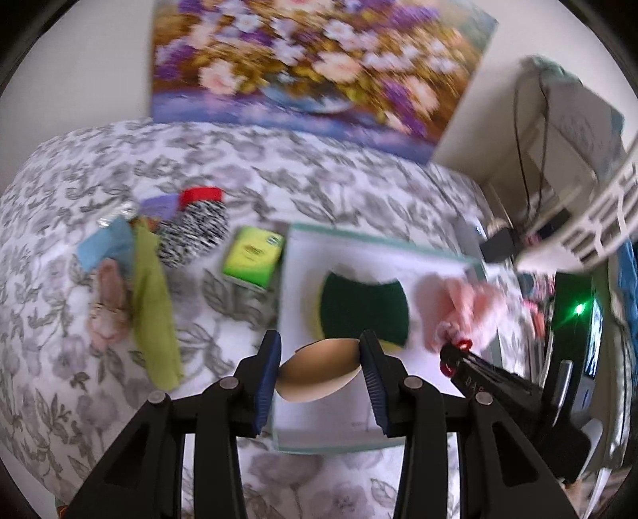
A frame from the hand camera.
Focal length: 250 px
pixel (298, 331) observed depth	0.240 m
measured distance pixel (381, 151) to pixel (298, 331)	0.387 m
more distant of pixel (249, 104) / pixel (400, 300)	pixel (249, 104)
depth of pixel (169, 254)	0.218 m
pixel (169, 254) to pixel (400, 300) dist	0.247 m
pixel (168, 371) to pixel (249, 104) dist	0.429 m
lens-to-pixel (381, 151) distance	0.434 m
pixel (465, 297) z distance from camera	0.247 m
